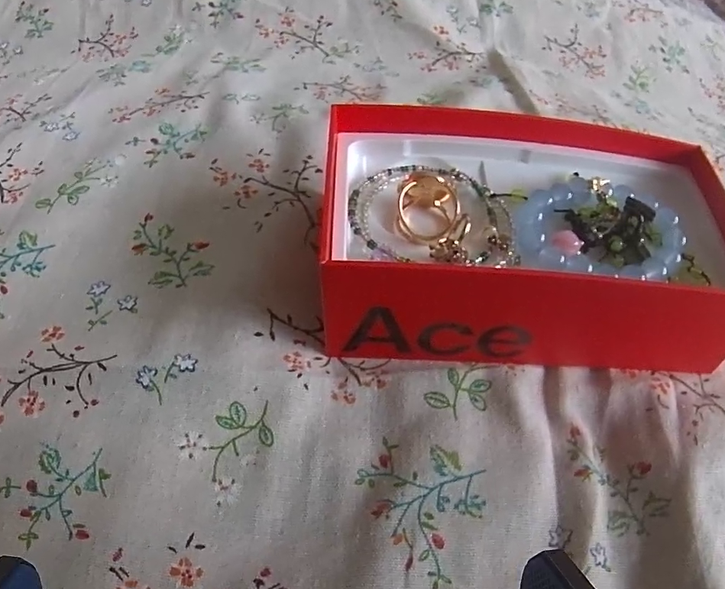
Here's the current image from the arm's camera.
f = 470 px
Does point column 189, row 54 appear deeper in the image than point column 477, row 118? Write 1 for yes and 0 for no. 1
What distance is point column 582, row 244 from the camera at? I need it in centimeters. It's about 21.2 cm away.
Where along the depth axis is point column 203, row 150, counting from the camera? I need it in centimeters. Approximately 29.1 cm.
